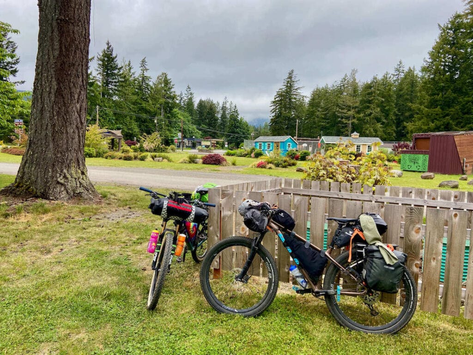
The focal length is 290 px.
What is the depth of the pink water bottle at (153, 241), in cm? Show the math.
Endpoints: (156, 229), (150, 253)
True span ≈ 25.2 cm
Span in the image = sqrt((156 - 150)^2 + (253 - 229)^2) = 25 px
Depth = focal length * true span / span in the image = 290 * 25.2 / 25 = 292.3 cm
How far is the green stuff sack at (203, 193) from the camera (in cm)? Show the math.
Endpoints: (210, 182), (200, 201)
True span ≈ 28.5 cm
Span in the image = sqrt((210 - 200)^2 + (201 - 182)^2) = 21 px
Depth = focal length * true span / span in the image = 290 * 28.5 / 21 = 393.6 cm
